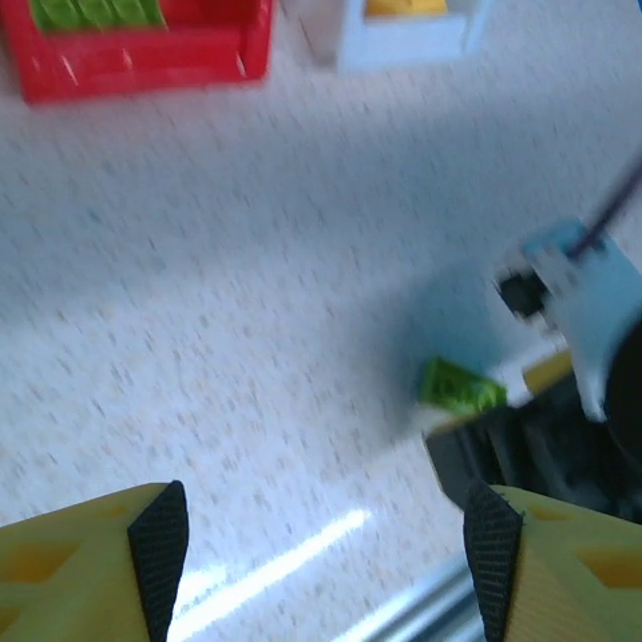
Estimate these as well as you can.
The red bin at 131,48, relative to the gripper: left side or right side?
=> Left
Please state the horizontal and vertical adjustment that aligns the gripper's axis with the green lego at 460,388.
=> 8.5 centimetres to the right / 11.7 centimetres down
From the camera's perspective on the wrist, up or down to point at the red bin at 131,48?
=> Up
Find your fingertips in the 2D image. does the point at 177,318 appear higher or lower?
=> Higher
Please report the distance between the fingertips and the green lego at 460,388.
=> Around 25.6 centimetres
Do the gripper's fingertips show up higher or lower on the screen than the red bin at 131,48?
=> Lower
